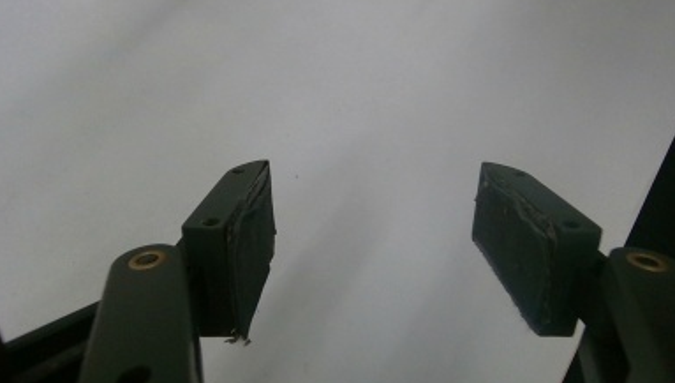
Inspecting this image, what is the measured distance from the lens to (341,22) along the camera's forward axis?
0.196m

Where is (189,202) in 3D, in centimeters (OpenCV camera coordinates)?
(-6.0, 0.4, 15.7)

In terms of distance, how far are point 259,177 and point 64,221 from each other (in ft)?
0.328

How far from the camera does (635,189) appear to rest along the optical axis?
0.184 metres

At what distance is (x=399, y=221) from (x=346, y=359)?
0.059 m

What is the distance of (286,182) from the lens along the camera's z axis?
16.5cm

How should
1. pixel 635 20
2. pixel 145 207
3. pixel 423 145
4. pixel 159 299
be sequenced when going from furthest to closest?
pixel 635 20 > pixel 423 145 > pixel 145 207 > pixel 159 299

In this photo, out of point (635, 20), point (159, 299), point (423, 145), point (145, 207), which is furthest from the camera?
point (635, 20)

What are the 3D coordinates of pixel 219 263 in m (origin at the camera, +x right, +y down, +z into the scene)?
(-0.023, 0.014, 0.075)

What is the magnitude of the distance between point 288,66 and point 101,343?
0.153 m

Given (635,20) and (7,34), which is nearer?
(7,34)

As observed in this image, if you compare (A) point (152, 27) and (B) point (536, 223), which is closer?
(B) point (536, 223)

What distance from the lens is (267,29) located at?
0.622 feet

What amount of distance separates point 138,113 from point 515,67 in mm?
186

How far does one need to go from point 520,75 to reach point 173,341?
0.672 feet

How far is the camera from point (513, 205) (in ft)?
0.303

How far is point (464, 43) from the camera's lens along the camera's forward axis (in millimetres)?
201

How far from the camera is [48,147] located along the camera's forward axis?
0.158 meters

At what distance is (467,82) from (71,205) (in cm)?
18.6

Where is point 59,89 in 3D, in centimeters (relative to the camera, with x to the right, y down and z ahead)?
(-11.9, -4.4, 16.7)

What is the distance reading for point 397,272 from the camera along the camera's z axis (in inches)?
6.19

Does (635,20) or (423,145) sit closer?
(423,145)

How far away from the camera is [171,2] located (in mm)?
188
